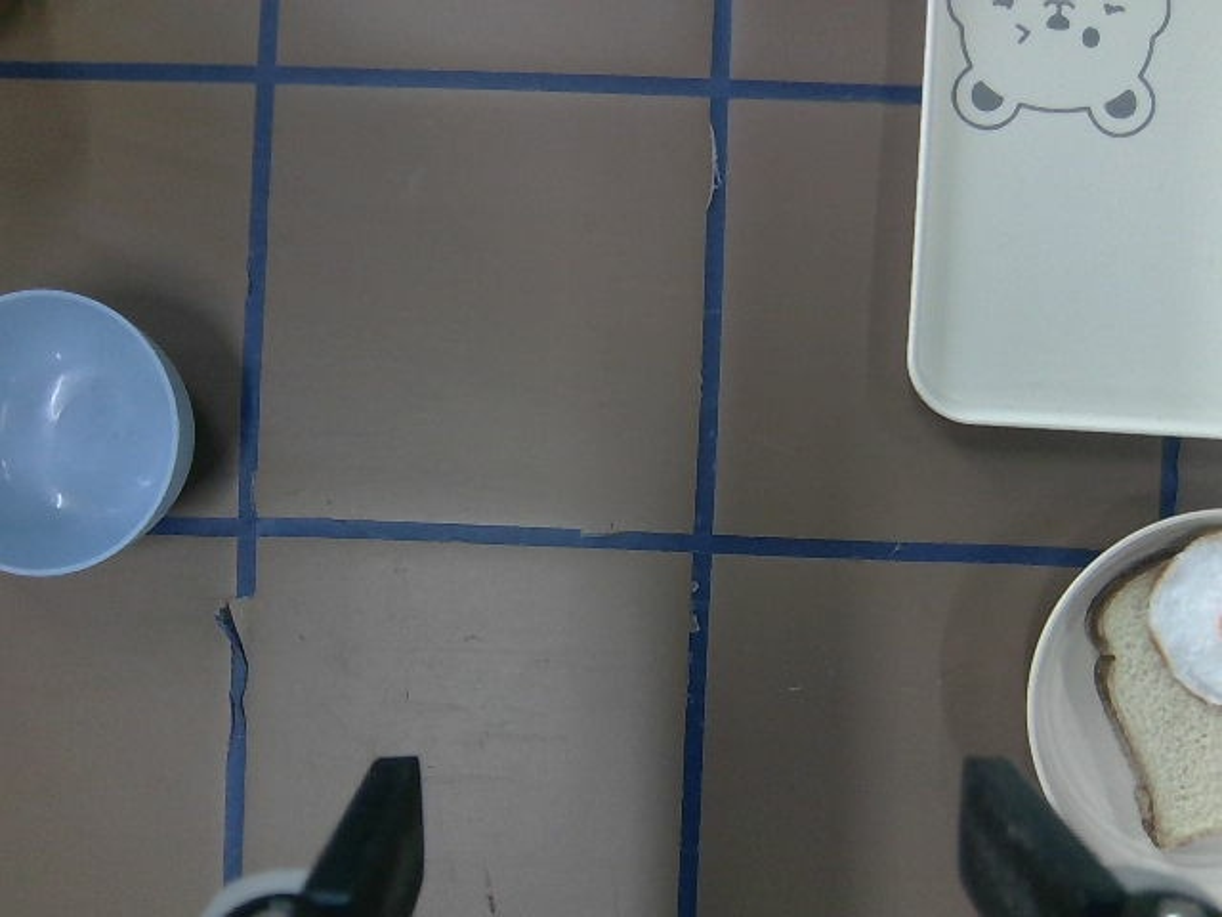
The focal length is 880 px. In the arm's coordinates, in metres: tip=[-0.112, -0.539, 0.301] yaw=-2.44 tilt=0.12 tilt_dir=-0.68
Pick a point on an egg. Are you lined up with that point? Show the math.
Egg: at (1186, 600)
Going straight down, the gripper lands at: (653, 574)
Offset right in the image ≈ 0.264 m
Offset up in the image ≈ -0.012 m
Image right, in the arm's axes = (cos(yaw), sin(yaw)) = (cos(-2.44), sin(-2.44)) = (-0.764, -0.645)
Image up, in the arm's axes = (-sin(yaw), cos(yaw)) = (0.645, -0.764)
Move = offset right × image right + offset up × image up = 0.264 × (-0.764, -0.645) + (-0.012) × (0.645, -0.764) = (-0.209, -0.161) m
Goal = tip + move = (-0.112, -0.539) + (-0.209, -0.161) = (-0.321, -0.700) m
Distance to move = √((-0.209)² + (-0.161)²) = 0.264 m
Lined up (within 0.02 m)? 0.264 ≥ 0.02, so no
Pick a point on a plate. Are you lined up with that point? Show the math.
Plate: at (1083, 772)
Going straight down, the gripper lands at: (653, 574)
Offset right in the image ≈ 0.219 m
Offset up in the image ≈ -0.103 m
Image right, in the arm's axes = (cos(yaw), sin(yaw)) = (cos(-2.44), sin(-2.44)) = (-0.764, -0.645)
Image up, in the arm's axes = (-sin(yaw), cos(yaw)) = (0.645, -0.764)
Move = offset right × image right + offset up × image up = 0.219 × (-0.764, -0.645) + (-0.103) × (0.645, -0.764) = (-0.234, -0.063) m
Goal = tip + move = (-0.112, -0.539) + (-0.234, -0.063) = (-0.346, -0.602) m
Distance to move = √((-0.234)² + (-0.063)²) = 0.242 m
Lined up (within 0.02 m)? 0.242 ≥ 0.02, so no
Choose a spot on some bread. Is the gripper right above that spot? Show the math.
Bread: at (1169, 726)
Going straight down, the gripper lands at: (653, 574)
Offset right in the image ≈ 0.258 m
Offset up in the image ≈ -0.077 m
Image right, in the arm's axes = (cos(yaw), sin(yaw)) = (cos(-2.44), sin(-2.44)) = (-0.764, -0.645)
Image up, in the arm's axes = (-sin(yaw), cos(yaw)) = (0.645, -0.764)
Move = offset right × image right + offset up × image up = 0.258 × (-0.764, -0.645) + (-0.077) × (0.645, -0.764) = (-0.247, -0.108) m
Goal = tip + move = (-0.112, -0.539) + (-0.247, -0.108) = (-0.359, -0.647) m
Distance to move = √((-0.247)² + (-0.108)²) = 0.270 m
Lined up (within 0.02 m)? 0.270 ≥ 0.02, so no
